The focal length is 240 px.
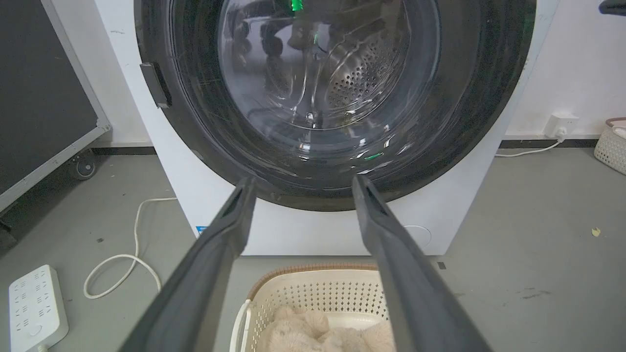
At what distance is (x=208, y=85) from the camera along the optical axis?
0.345 m

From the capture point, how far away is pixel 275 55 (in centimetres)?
35.3

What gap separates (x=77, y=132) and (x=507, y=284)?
1.443 meters

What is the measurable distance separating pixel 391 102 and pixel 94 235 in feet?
3.020

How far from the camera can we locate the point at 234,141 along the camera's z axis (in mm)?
375

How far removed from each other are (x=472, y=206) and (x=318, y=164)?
0.619m

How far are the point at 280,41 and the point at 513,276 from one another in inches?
28.62

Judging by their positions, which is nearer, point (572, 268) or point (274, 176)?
point (274, 176)

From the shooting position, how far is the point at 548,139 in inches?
37.13

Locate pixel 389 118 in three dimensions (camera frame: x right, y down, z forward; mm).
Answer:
(131, -87, 394)

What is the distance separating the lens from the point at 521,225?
67.5 cm

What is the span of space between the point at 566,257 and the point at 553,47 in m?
0.694

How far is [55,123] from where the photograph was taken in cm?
78.2

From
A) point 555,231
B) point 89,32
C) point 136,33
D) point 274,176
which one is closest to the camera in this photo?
point 136,33

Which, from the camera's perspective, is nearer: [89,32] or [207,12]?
[207,12]

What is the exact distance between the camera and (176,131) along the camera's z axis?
1.190ft

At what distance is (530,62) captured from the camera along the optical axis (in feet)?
1.032

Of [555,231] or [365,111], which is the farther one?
[555,231]

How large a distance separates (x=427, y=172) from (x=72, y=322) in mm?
810

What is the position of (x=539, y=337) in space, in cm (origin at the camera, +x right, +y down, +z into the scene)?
(46.4, 33.6, 44.7)

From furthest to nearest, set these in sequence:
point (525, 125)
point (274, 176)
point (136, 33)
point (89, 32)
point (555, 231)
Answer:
point (525, 125), point (89, 32), point (555, 231), point (274, 176), point (136, 33)

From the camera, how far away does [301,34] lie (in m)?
0.338

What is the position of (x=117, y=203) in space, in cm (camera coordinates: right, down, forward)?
(-68.5, 11.5, 83.2)
